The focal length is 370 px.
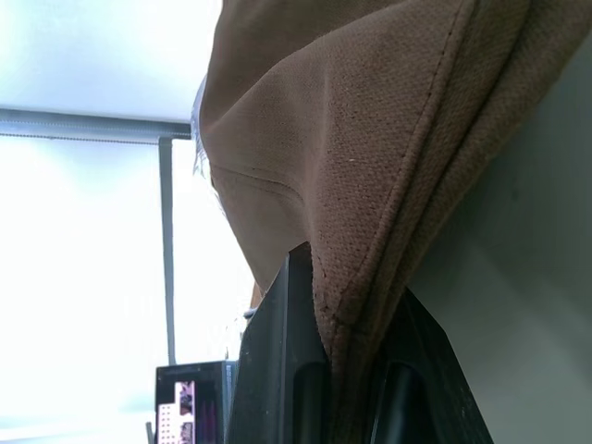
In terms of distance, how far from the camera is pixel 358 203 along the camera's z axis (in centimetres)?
6.0

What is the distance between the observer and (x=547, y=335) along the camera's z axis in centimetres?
10.0

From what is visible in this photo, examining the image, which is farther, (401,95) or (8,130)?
(8,130)

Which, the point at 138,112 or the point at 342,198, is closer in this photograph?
the point at 342,198

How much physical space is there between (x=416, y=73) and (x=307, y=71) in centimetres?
3.5

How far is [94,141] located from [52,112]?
109mm

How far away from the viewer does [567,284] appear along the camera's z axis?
0.094 meters

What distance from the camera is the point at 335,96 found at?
0.221ft

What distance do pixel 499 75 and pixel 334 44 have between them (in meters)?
0.032

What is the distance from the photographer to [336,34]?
0.075m

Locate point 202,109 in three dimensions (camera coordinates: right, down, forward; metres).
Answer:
(-0.043, -0.053, 0.168)

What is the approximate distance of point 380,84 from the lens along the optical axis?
0.061m

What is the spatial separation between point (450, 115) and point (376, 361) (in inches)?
1.64

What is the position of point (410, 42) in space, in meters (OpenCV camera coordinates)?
(0.019, -0.029, 0.059)

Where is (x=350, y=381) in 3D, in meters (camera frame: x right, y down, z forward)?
(0.009, 0.027, 0.061)

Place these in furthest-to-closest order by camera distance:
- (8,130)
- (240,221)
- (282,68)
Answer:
(8,130) → (240,221) → (282,68)

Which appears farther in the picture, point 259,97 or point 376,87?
point 259,97

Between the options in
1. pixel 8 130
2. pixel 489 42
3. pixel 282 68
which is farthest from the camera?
pixel 8 130

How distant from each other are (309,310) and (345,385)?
0.014 metres

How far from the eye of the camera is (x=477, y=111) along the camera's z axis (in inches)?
2.25

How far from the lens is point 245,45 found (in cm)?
14.0

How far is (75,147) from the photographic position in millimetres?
854
